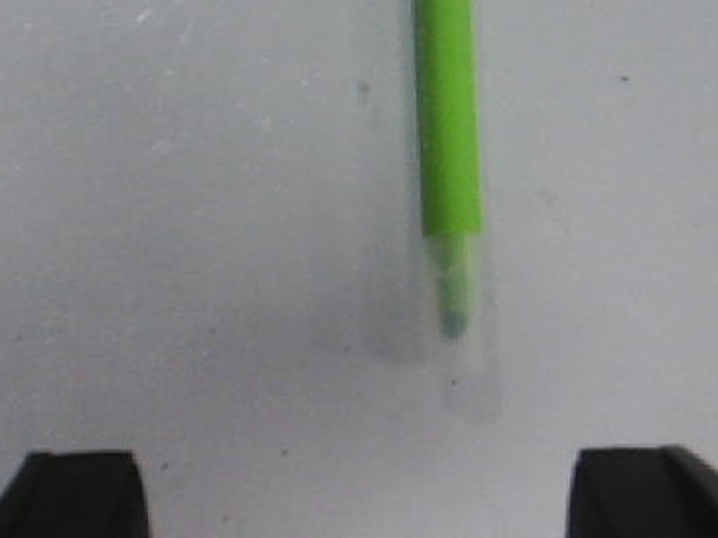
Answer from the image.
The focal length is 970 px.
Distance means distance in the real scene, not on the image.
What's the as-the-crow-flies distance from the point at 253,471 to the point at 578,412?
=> Around 8.7 cm.
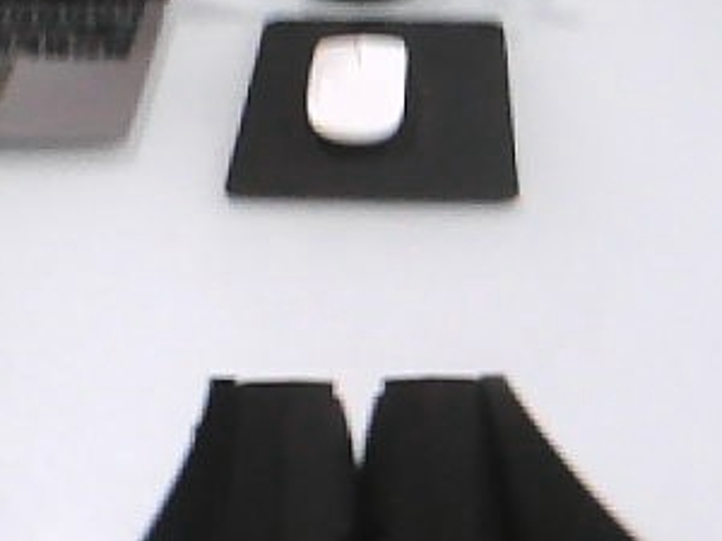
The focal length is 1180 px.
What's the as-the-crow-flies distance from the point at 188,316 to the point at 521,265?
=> Around 17.5 cm.
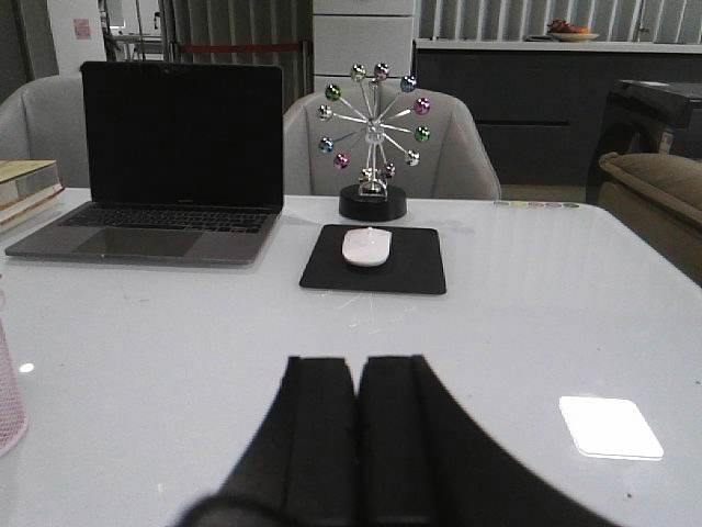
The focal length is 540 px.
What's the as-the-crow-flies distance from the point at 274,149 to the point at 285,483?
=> Around 75.5 cm.
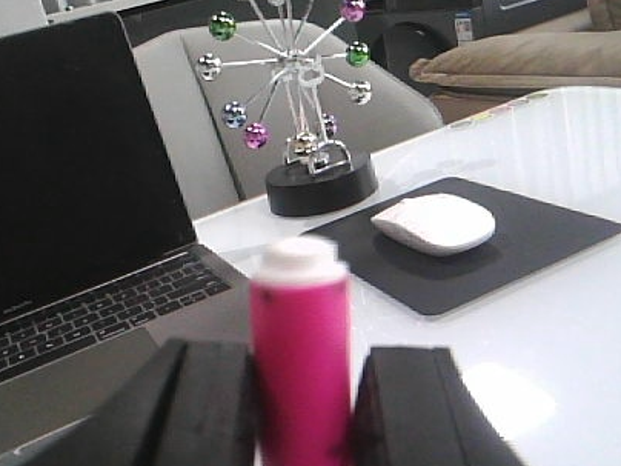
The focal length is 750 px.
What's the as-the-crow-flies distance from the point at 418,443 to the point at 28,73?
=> Around 56.3 cm.
